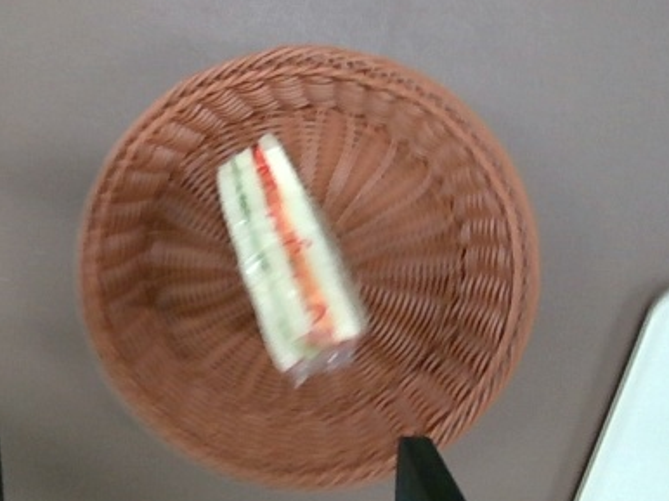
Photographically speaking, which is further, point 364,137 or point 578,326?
point 578,326

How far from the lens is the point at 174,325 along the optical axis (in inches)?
18.83

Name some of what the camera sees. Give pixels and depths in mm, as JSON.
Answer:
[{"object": "sandwich", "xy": [290, 262], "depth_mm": 381}, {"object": "basket", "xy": [130, 241], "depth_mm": 448}]

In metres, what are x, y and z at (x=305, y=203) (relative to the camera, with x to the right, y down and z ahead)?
(-0.018, -0.028, 0.399)

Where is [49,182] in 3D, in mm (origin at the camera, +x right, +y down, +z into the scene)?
(-205, -49, 462)

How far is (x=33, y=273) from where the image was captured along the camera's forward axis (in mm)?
477

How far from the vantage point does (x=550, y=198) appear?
486mm

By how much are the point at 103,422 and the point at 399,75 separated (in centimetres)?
33.9

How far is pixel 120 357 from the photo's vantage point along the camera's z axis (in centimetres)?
44.3

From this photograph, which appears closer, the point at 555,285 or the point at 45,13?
the point at 45,13

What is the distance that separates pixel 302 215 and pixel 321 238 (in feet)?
0.058

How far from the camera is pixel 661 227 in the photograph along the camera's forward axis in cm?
49.5

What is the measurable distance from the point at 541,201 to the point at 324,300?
0.653 feet

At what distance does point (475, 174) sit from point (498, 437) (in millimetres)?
214

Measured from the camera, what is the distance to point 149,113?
40.0 centimetres

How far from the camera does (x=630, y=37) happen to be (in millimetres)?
463

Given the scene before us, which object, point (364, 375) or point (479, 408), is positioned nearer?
point (479, 408)

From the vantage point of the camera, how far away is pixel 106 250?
43.0cm
